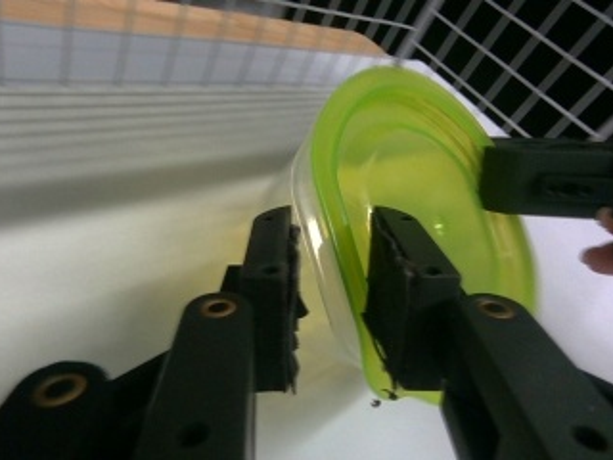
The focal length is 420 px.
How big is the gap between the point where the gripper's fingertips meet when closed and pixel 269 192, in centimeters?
9.8

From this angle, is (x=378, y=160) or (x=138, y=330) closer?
(x=138, y=330)

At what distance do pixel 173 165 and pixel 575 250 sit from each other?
0.338m

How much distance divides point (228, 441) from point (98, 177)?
0.482 ft

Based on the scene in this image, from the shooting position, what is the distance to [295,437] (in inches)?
5.79

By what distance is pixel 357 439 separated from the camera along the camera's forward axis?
157 millimetres

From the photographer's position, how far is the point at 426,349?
80 millimetres

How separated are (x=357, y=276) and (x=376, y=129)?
0.073m

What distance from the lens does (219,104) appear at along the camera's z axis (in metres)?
0.237

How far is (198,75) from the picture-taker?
241 millimetres

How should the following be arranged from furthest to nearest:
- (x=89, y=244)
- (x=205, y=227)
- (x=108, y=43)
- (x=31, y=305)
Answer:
(x=108, y=43) → (x=205, y=227) → (x=89, y=244) → (x=31, y=305)

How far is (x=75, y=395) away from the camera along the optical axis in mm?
55

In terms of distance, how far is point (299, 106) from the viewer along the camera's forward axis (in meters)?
0.278

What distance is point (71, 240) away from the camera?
0.141 metres

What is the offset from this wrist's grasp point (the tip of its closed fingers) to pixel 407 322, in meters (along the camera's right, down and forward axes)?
(0.013, 0.010, -0.036)

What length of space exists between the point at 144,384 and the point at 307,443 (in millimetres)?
101

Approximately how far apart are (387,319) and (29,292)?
108 millimetres

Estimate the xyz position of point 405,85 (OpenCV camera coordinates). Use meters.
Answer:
(0.036, -0.053, 0.152)

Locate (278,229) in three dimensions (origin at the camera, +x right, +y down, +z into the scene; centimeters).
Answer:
(-0.6, 0.0, 9.5)

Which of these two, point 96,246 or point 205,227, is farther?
point 205,227

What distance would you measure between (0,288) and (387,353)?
0.373 feet

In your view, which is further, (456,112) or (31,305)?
(456,112)

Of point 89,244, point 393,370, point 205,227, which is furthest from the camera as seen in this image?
point 205,227

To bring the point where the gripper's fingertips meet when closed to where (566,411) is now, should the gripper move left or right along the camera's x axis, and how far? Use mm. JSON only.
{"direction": "right", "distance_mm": 25}

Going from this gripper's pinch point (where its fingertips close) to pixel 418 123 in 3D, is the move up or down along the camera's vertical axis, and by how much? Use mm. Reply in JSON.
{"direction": "up", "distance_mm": 49}

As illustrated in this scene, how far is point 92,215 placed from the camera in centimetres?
15.2

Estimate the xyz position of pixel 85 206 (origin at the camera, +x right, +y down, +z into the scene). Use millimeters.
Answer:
(-83, -9, 152)
